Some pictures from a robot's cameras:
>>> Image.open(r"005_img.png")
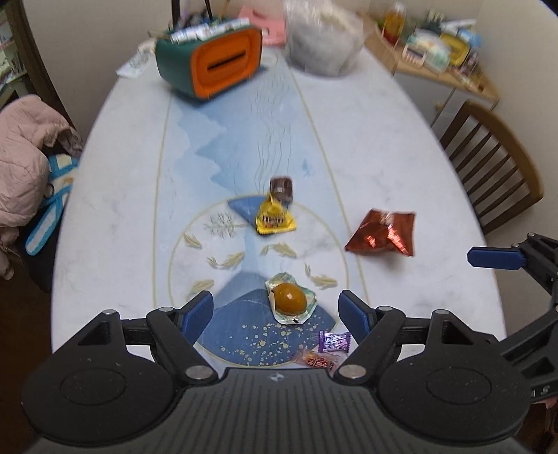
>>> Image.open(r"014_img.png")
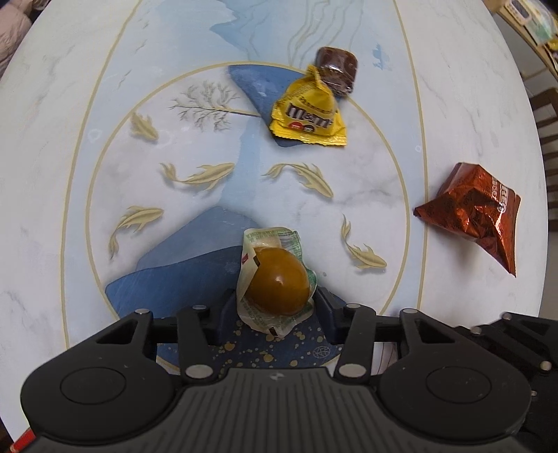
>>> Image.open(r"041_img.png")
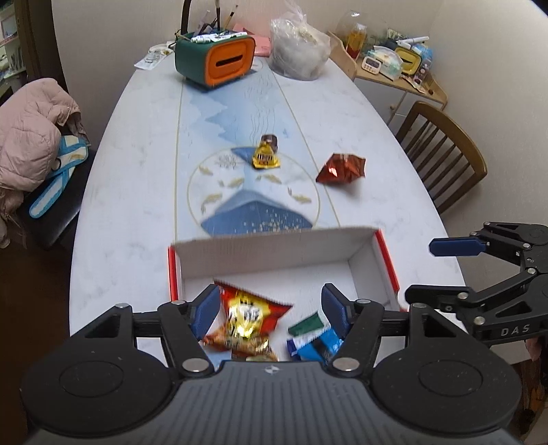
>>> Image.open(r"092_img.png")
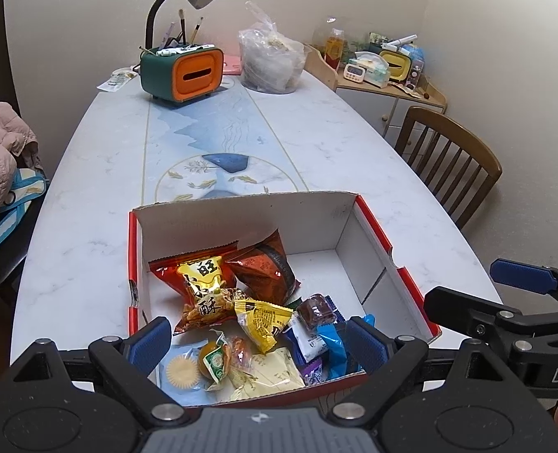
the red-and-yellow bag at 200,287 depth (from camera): 305 mm.
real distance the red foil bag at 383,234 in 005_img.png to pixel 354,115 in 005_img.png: 315 mm.
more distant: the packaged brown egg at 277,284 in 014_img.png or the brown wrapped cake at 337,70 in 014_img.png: The brown wrapped cake.
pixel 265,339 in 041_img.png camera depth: 295 mm.
